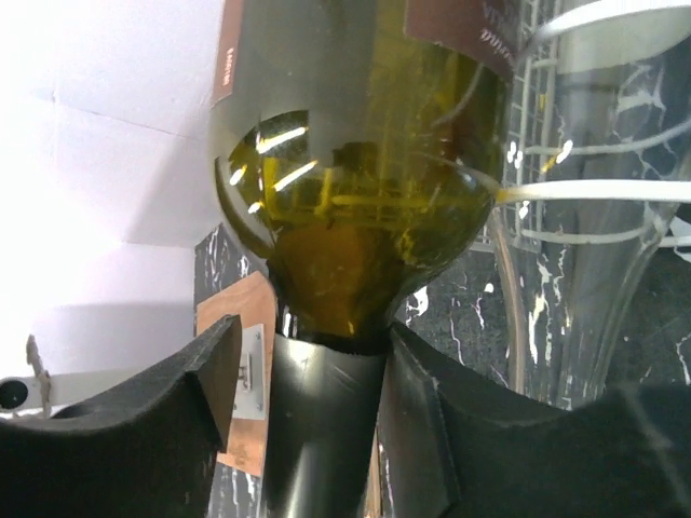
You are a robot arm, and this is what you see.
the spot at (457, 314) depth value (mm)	288
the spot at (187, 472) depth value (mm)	93
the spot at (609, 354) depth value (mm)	211
